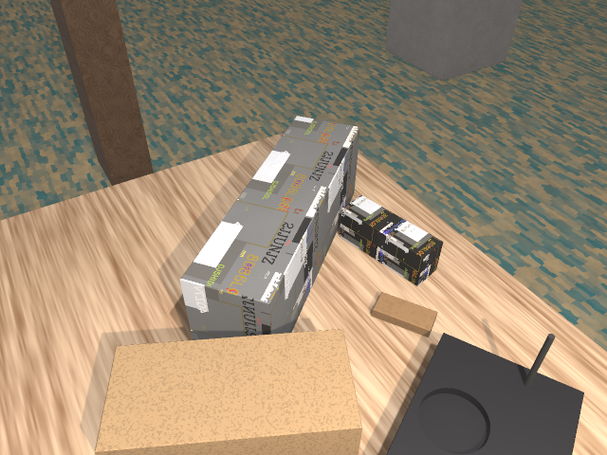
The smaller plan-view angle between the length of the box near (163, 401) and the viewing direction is 84°.
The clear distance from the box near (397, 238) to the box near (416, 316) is 3 cm.
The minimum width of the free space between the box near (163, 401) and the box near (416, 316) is 8 cm.
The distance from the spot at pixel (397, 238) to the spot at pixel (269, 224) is 13 cm.
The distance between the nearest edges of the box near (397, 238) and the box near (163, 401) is 13 cm.
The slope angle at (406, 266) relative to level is 90°.
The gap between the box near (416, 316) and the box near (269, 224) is 6 cm.
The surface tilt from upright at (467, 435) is 90°.
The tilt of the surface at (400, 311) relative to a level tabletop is 0°.
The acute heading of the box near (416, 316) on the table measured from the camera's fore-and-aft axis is 64°.
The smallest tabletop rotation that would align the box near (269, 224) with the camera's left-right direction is 71°.
